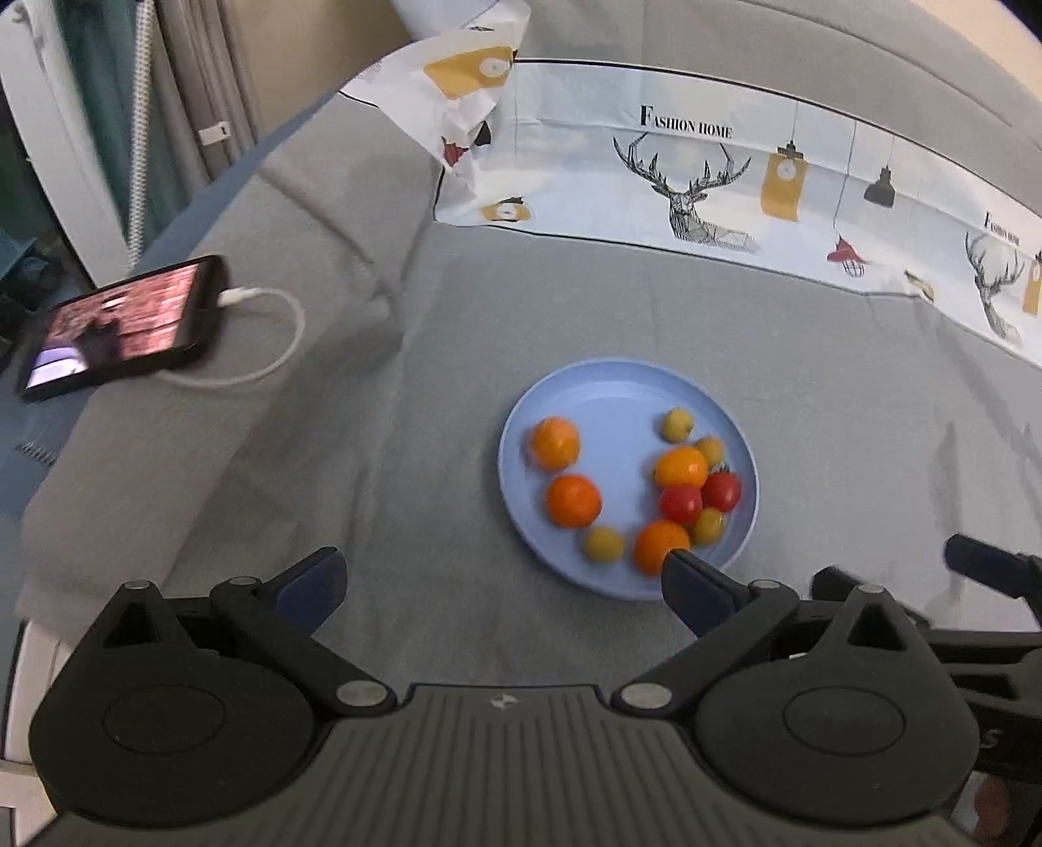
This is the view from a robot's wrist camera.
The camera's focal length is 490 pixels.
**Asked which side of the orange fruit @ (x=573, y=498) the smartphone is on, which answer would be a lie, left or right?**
Right

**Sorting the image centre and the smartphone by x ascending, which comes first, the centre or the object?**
The object

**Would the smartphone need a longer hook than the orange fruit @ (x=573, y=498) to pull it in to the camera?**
No

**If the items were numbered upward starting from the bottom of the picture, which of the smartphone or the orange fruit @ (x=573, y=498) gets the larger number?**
The smartphone

